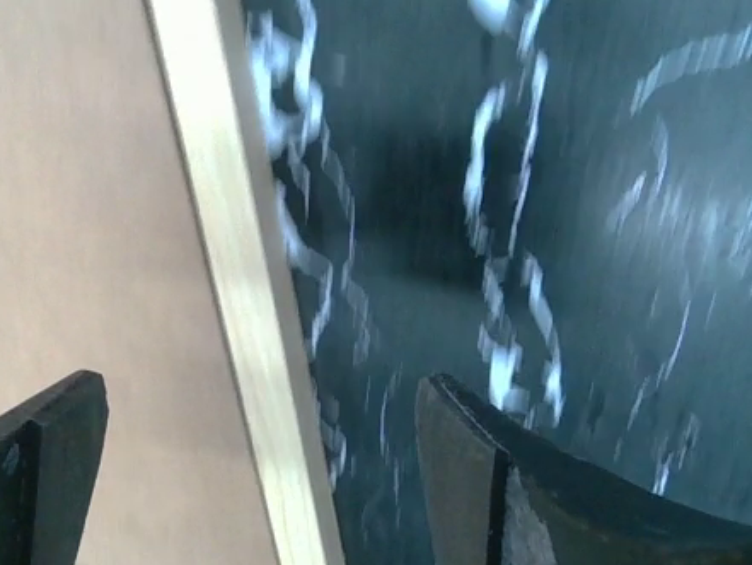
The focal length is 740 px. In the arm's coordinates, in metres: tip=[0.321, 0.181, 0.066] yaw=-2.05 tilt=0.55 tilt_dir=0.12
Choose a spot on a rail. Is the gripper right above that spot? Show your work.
Rail: pixel (227, 226)
Spot straight below the gripper: (327, 286)
Gap right in the picture ≈ -0.024 m
Gap up in the picture ≈ 0.017 m
Picture right, in the arm's axes = (cos(yaw), sin(yaw)) = (cos(-2.05), sin(-2.05)) = (-0.461, -0.887)
Picture up, in the arm's axes = (-sin(yaw), cos(yaw)) = (0.887, -0.461)
Move = gap right × picture right + gap up × picture up = -0.024 × (-0.461, -0.887) + 0.017 × (0.887, -0.461) = (0.026, 0.013) m
New position = tip + move = (0.321, 0.181) + (0.026, 0.013) = (0.347, 0.194) m
Distance to move = √(0.026² + 0.013²) = 0.029 m
Lined up (within 0.02 m)? 0.029 ≥ 0.02, so no
